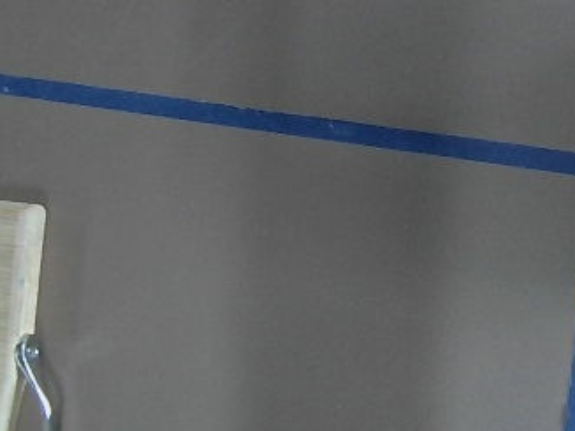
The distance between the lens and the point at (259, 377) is 15.4 inches.
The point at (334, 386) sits 15.1 inches from the camera.
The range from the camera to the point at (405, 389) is 14.8 inches.
